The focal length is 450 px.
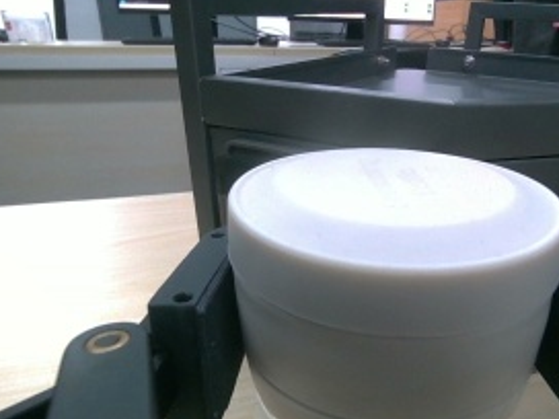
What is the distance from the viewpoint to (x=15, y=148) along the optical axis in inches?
56.92

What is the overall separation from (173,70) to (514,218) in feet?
4.85

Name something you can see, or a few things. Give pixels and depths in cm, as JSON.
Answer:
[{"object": "jar", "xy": [397, 286], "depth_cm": 5.9}]

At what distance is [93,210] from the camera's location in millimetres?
501

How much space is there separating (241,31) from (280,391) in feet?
6.17

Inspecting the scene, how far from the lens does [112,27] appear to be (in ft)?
6.56

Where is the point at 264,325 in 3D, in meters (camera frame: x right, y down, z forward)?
(-0.002, 0.019, 0.075)

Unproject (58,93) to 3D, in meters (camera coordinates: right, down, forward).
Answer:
(-0.639, -0.338, 1.410)

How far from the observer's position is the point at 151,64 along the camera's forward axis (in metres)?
1.42

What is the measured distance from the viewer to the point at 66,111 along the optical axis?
1436mm

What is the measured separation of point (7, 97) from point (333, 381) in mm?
1565

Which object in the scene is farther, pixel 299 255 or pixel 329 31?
pixel 329 31

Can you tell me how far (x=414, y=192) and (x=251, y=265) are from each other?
0.106 ft

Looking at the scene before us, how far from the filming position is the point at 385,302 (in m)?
0.06

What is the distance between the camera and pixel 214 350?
7.8cm

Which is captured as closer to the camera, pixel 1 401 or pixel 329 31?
pixel 1 401

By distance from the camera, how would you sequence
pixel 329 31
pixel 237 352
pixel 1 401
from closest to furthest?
pixel 237 352, pixel 1 401, pixel 329 31

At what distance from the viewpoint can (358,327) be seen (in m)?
0.06
